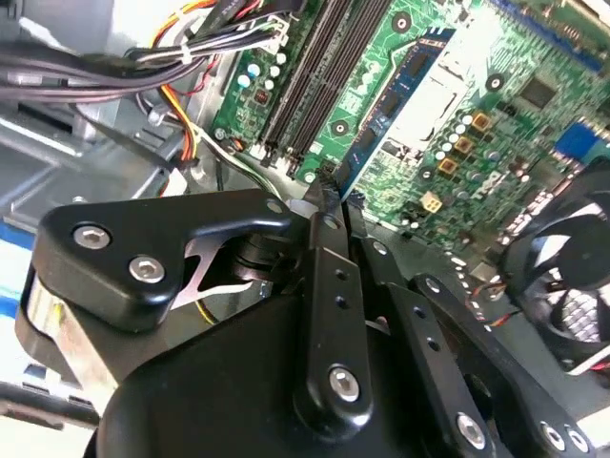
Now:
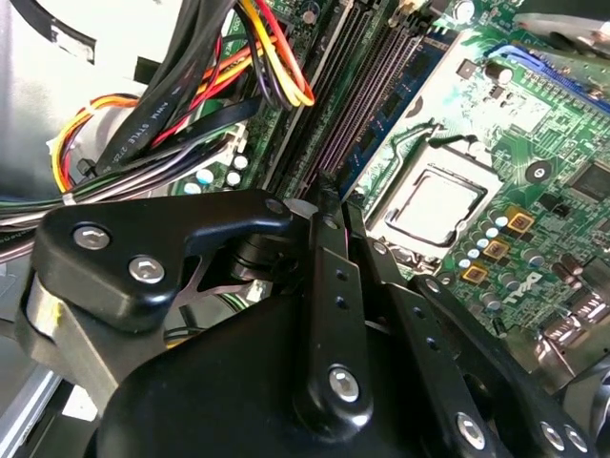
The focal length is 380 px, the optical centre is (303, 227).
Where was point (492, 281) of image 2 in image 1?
[462, 178]
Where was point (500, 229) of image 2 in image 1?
[467, 128]
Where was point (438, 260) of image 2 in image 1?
[421, 154]
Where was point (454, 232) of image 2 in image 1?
[432, 128]
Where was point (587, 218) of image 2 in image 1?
[533, 124]
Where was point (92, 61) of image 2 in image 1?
out of view
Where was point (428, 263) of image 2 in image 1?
[413, 157]
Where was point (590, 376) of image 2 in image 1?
[527, 235]
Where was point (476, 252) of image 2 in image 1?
[448, 146]
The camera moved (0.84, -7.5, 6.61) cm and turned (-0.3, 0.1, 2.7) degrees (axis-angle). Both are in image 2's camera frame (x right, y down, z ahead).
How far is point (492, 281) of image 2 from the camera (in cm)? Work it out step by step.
In image 1: (462, 178)
Lens distortion: small
With the camera's turn undone = (462, 178) rotated by (0.3, -0.1, -2.7) degrees = (459, 169)
Disparity in y = 169 - 281 = -112 px
Pixels from centre = 169 - 227 = -58 px
Depth = (focal length · move down - pixels from centre · move ahead) / disparity = (380 · (-7.5) - (-58) · 6.61) / (-112) = (-2850 - (-383.38)) / (-112) = -2466.62 / (-112) = 22.0 cm
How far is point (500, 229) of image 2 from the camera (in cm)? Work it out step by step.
In image 1: (467, 128)
Lens distortion: small
With the camera's turn undone = (467, 128) rotated by (0.3, -0.1, -2.7) degrees = (462, 118)
Disparity in y = 118 - 229 = -111 px
Pixels from centre = 118 - 227 = -109 px
Depth = (focal length · move down - pixels from centre · move ahead) / disparity = (380 · (-7.5) - (-109) · 6.61) / (-111) = (-2850 - (-720.49)) / (-111) = -2129.51 / (-111) = 19.2 cm
